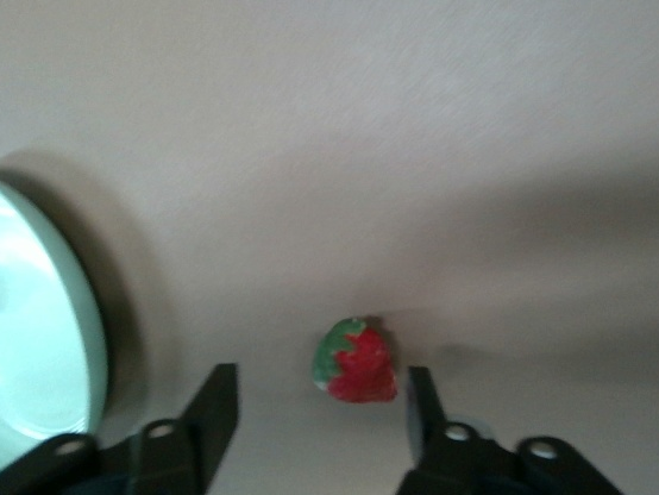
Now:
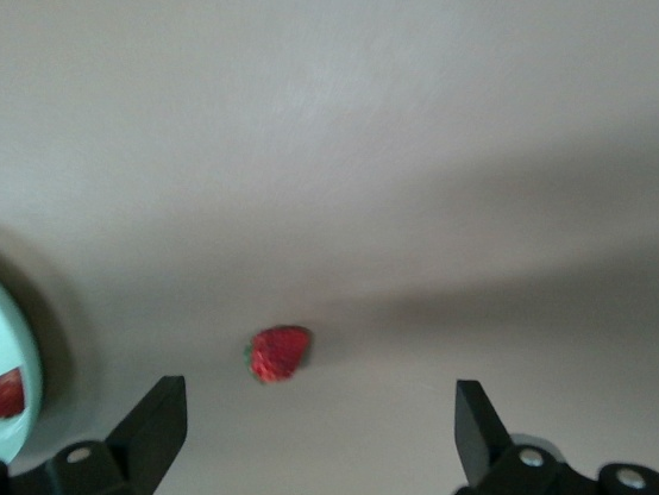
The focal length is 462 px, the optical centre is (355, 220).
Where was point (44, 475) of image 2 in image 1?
on the gripper
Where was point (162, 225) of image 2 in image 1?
[260, 116]
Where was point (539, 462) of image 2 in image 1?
on the gripper
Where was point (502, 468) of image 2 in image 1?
on the gripper
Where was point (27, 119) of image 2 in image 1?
out of view
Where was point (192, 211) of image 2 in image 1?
[305, 86]
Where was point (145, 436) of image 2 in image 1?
on the gripper
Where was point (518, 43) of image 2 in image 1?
out of view
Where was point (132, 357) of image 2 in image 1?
[219, 325]
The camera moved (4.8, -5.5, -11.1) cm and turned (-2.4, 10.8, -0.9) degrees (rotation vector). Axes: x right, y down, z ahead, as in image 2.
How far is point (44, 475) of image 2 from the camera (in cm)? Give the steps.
In image 1: it moves with the camera, so can't triangulate
Estimated depth ≈ 10.1 cm
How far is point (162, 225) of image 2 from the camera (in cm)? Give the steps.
In image 1: (260, 116)
Lens distortion: small
Corrected for the turn = (260, 116) rotated by (2.4, -10.8, 0.9) degrees = (165, 86)
Disparity in y = 86 − 225 = -139 px
Pixels from centre = 86 − 220 = -134 px
Depth = (focal length × move down − pixels from centre × move ahead) ÷ disparity = (462 × (-5.5) − (-134) × (-11.1)) ÷ (-139) = (-2541 − 1487.4) ÷ (-139) = -4028.4 ÷ (-139) = 29.0 cm
